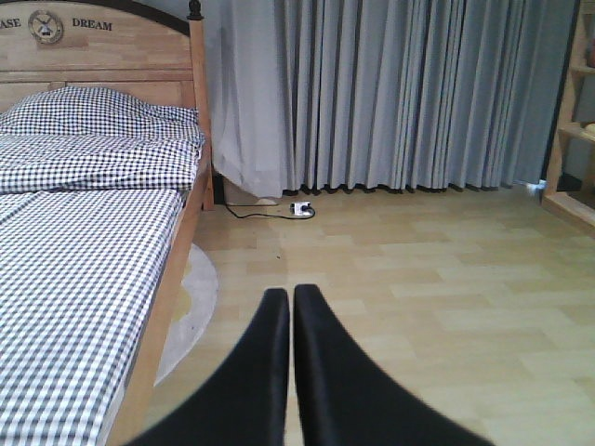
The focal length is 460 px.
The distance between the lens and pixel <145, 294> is 104 cm.
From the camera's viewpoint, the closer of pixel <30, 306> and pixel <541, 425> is pixel <30, 306>.
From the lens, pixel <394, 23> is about 261 cm away.
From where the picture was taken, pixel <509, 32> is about 266 cm away.
